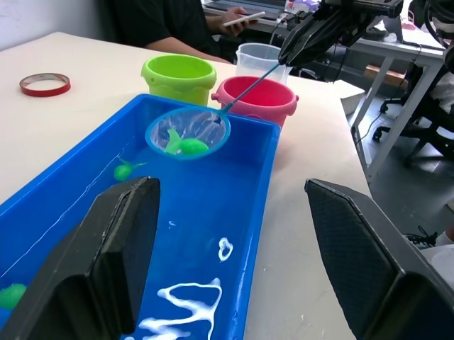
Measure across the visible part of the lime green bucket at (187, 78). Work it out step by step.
Physical span ≈ 11.5 cm
Edges: (143, 68), (214, 85)
Span in the image = √((214 - 143)² + (85 - 68)²) = 73 px
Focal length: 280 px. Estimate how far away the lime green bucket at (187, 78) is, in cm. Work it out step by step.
Depth = focal length × physical span / span in the image = 280 × 11.5 / 73 = 44.1 cm
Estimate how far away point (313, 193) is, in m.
0.094
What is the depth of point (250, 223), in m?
0.228
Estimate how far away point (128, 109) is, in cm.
34.5
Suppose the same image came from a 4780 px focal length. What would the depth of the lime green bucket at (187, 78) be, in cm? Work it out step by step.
Depth = focal length × physical span / span in the image = 4780 × 11.5 / 73 = 753.0 cm
